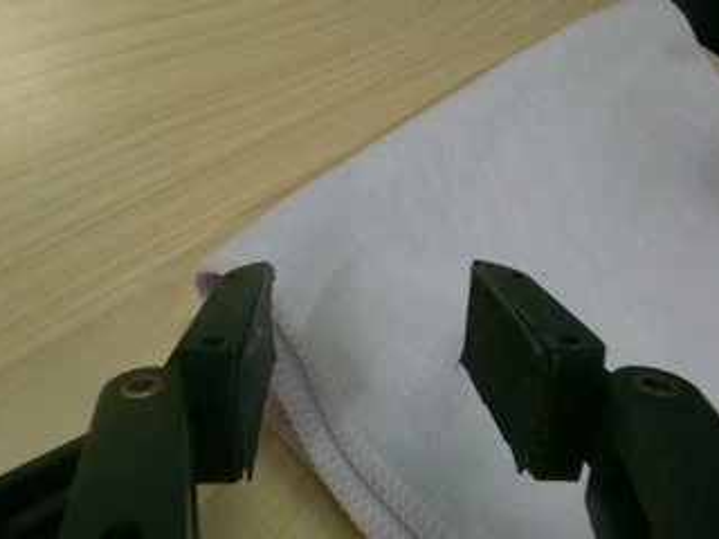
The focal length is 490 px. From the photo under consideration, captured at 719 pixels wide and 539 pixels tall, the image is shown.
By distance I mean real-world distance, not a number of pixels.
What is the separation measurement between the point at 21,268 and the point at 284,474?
0.09 m

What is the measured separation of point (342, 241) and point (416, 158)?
0.06m

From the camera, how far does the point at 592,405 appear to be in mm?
75

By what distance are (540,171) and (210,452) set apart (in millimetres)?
199

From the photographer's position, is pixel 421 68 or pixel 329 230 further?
pixel 421 68

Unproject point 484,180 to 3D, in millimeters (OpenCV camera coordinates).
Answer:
(52, -38, 211)

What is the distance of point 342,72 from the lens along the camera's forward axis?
0.23 meters

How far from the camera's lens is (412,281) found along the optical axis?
171mm

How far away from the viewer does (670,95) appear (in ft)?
0.95

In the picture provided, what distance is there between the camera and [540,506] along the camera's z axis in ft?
0.43

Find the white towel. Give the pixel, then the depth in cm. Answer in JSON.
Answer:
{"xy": [565, 203], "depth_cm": 22.1}

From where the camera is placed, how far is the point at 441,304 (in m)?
0.17

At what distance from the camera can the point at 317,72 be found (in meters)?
0.23

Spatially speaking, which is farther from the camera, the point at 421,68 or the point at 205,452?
the point at 421,68

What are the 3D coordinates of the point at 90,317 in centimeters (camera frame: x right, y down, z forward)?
(-7.5, 1.4, 13.1)

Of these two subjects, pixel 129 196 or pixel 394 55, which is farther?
pixel 394 55

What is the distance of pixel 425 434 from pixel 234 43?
18.4 cm

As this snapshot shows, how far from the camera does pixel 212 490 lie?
0.12 m
